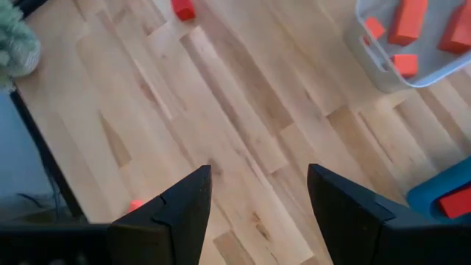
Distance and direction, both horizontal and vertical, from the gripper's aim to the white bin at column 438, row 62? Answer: 28.9 cm right, 3.0 cm up
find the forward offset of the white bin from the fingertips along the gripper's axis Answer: 27.5 cm
